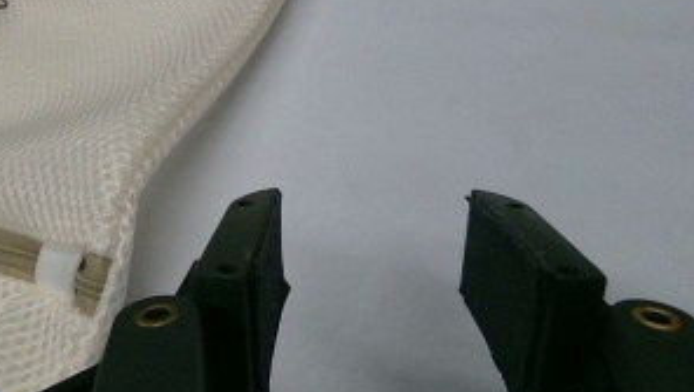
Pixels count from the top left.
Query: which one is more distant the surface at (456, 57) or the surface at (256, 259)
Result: the surface at (456, 57)
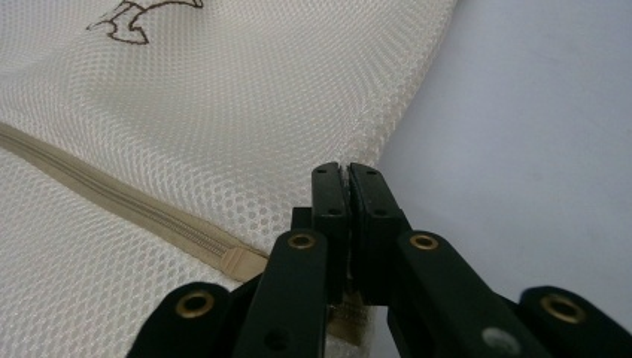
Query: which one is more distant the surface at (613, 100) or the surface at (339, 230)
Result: the surface at (613, 100)
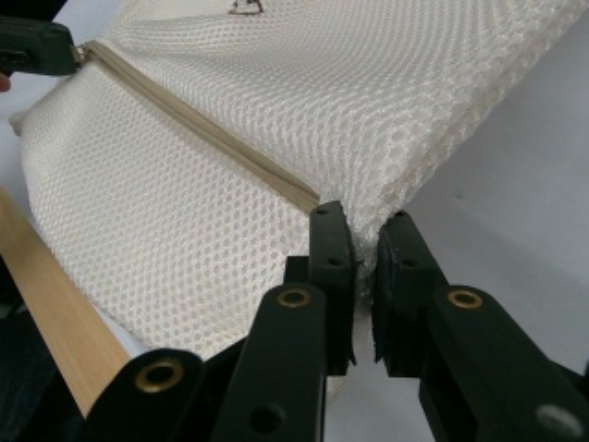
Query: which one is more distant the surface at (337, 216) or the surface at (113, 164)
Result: the surface at (113, 164)
